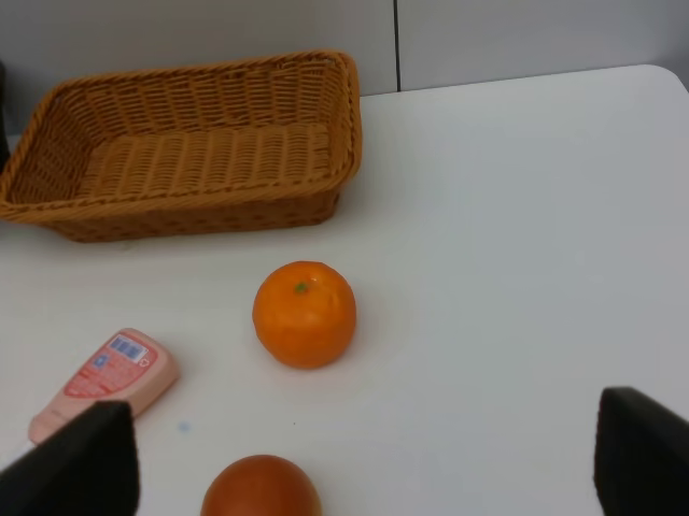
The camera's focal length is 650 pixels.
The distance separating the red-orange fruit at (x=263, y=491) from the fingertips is 9.0 inches.
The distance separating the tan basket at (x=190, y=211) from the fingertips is 16.3 inches.
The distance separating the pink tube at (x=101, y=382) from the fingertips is 13.6 inches.
